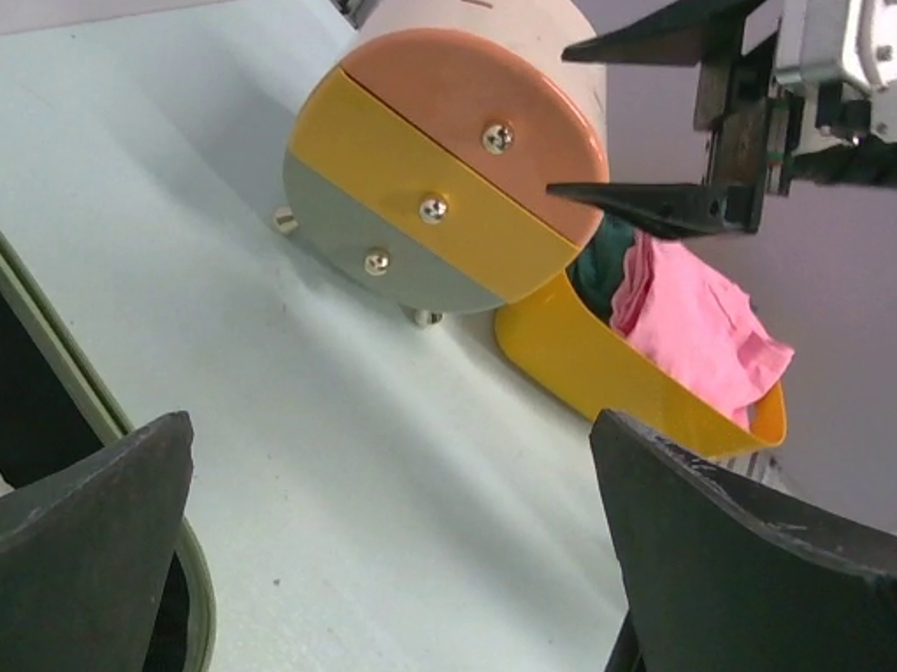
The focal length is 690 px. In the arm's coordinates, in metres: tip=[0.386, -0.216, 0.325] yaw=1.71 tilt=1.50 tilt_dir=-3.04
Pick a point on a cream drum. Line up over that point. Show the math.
Cream drum: pixel (446, 199)
Where the gripper would land: (90, 643)
Offset right in the image ≈ 0.150 m
Offset up in the image ≈ 0.291 m
Image right, in the arm's axes = (cos(yaw), sin(yaw)) = (cos(1.71), sin(1.71)) = (-0.139, 0.990)
Image up, in the arm's axes = (-sin(yaw), cos(yaw)) = (-0.990, -0.139)
Move = offset right × image right + offset up × image up = 0.150 × (-0.139, 0.990) + 0.291 × (-0.990, -0.139) = (-0.309, 0.108) m
Goal = tip + move = (0.386, -0.216) + (-0.309, 0.108) = (0.077, -0.108) m
Distance to move = √((-0.309)² + 0.108²) = 0.327 m
Already lined up (within 0.02 m)? 0.327 ≥ 0.02, so no
